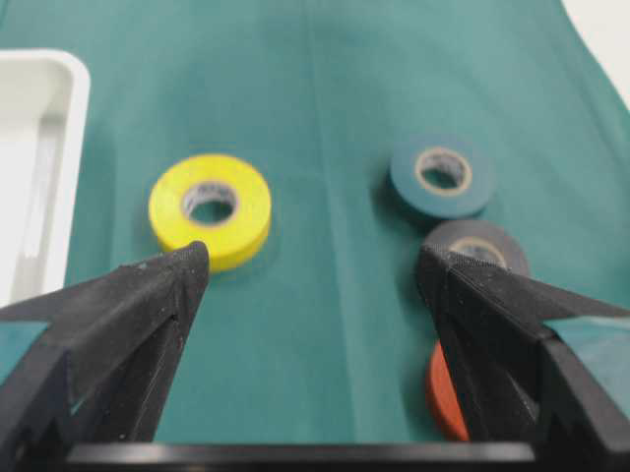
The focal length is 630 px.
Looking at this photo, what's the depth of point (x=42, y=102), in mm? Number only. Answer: 435
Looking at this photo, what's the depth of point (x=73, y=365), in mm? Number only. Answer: 96
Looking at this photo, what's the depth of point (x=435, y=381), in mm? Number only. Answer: 340
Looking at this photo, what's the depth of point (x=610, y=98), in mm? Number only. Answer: 490
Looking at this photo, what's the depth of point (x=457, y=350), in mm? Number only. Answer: 137
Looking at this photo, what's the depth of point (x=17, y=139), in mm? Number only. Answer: 430
